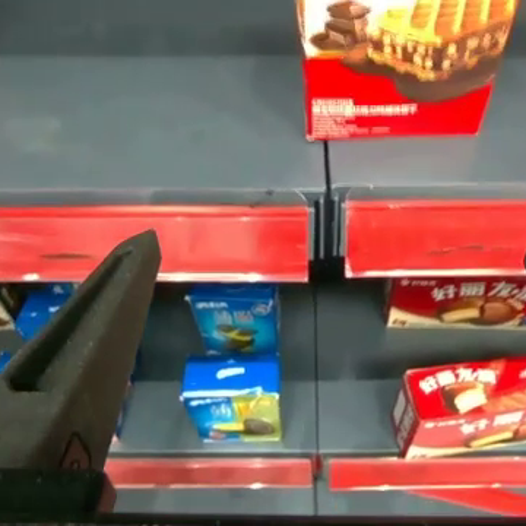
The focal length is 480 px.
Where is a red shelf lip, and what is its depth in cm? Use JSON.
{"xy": [228, 241], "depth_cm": 24.4}
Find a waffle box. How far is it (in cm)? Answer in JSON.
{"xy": [403, 56], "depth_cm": 22.6}
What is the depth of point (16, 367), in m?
0.08
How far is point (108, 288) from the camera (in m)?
0.10
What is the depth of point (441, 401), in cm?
49.5
